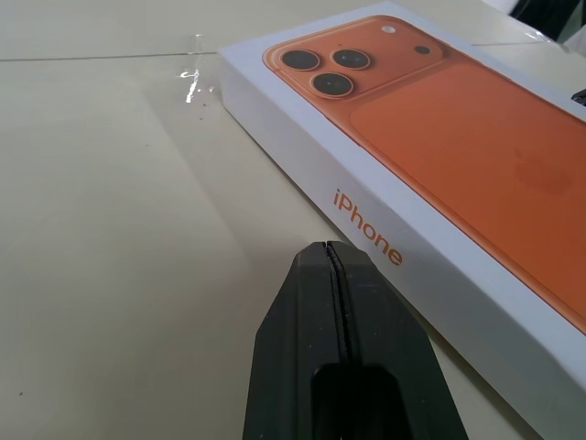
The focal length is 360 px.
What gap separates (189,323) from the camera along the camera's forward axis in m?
0.089

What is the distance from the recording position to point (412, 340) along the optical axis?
6.3 centimetres

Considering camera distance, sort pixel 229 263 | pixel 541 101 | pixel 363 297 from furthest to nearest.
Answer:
1. pixel 541 101
2. pixel 229 263
3. pixel 363 297

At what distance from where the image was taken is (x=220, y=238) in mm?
109

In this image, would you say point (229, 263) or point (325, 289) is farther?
point (229, 263)

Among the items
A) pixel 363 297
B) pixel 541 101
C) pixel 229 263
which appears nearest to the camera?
pixel 363 297

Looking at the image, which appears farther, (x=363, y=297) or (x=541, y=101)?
(x=541, y=101)

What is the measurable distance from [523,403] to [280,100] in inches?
4.07

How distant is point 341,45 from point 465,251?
9.6cm

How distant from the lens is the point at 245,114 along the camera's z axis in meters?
0.130

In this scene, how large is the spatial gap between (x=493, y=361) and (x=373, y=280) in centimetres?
3.6

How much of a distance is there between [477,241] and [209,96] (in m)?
0.123

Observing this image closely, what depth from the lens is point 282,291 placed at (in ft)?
0.251

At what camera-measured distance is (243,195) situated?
123 millimetres

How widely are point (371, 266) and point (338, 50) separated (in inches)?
3.64

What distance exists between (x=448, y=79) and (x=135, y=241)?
12.5cm

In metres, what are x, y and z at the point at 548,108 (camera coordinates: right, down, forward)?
(0.097, -0.043, 0.135)

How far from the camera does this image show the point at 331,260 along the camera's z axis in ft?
0.285

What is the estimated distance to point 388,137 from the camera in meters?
0.107

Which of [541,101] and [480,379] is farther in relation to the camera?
[541,101]

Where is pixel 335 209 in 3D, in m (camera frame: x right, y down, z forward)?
(0.012, -0.004, 0.106)

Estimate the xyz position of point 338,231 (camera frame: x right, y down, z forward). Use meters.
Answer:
(0.015, 0.003, 0.122)

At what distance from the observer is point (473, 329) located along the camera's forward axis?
0.084m
